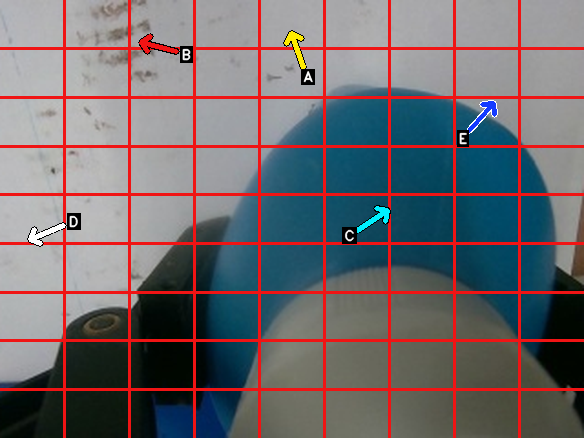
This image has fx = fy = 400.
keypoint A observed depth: 189 millimetres
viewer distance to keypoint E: 190 millimetres
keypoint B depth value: 196 millimetres
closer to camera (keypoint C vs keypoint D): keypoint C
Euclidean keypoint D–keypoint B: 133 millimetres
